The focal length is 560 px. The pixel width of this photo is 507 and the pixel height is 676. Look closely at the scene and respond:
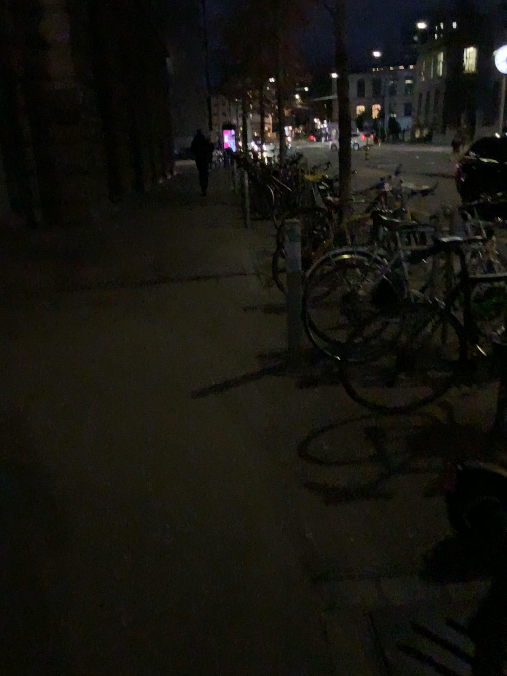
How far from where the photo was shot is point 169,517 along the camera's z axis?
2221 millimetres

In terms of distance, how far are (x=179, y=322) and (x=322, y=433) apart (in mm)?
2055

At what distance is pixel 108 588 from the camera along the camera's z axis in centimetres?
187

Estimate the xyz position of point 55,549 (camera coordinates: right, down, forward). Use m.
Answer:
(-0.72, 0.80, 2.05)

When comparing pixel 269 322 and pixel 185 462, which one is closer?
pixel 185 462

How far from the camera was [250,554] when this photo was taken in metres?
2.02

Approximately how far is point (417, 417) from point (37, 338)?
2.83 meters

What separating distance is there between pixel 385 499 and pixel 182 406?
1293mm

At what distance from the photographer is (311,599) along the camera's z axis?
1.82 m

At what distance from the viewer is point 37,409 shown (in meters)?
3.14

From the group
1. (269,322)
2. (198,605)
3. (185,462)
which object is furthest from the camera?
(269,322)

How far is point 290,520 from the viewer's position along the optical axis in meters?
2.19

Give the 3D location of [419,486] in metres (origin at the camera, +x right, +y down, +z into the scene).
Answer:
(0.71, 0.66, 2.38)

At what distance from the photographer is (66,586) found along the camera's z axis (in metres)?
1.88

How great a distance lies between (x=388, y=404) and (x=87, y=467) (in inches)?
63.7

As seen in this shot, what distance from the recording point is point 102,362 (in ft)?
12.4

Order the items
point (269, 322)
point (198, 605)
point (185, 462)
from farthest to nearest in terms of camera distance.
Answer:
1. point (269, 322)
2. point (185, 462)
3. point (198, 605)

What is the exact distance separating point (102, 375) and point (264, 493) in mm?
1625

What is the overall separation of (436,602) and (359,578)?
0.82ft

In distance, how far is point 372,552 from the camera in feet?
6.63

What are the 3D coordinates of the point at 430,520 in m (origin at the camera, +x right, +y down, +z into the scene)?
(0.69, 0.74, 2.17)
